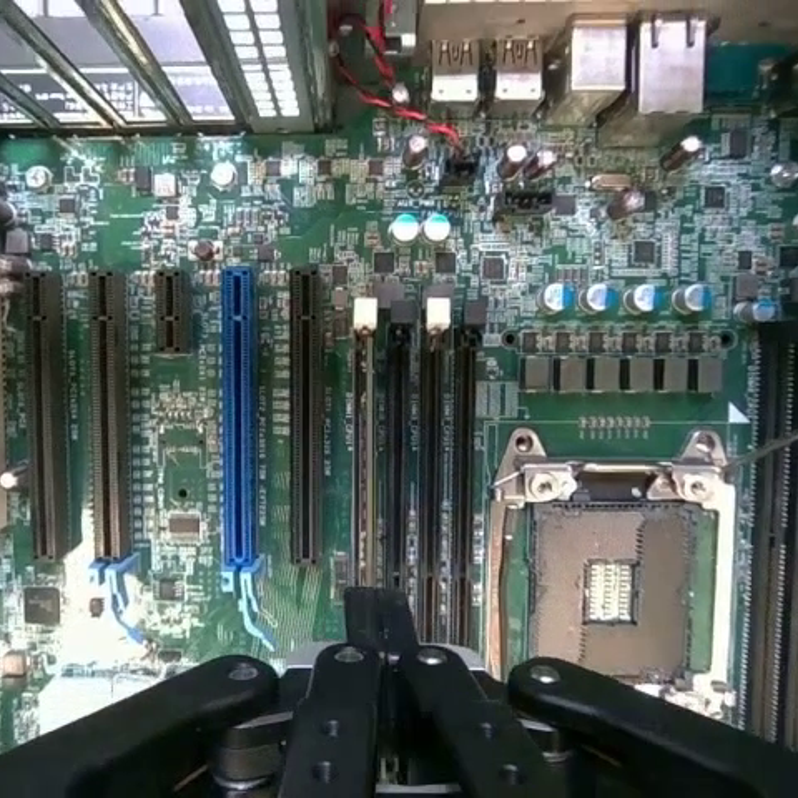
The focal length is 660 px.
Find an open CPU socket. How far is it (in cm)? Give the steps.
Location: (619, 582)
Endpoints: (486, 564), (732, 566)
Span in pixels = √((732 − 486)² + (566 − 564)²) = 246 px
Physical span ≈ 7.7 cm
Depth = focal length × physical span / span in pixels = 660 × 7.7 / 246 = 20.7 cm
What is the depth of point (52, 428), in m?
0.202
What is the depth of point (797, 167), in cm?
19.5
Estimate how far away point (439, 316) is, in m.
0.184
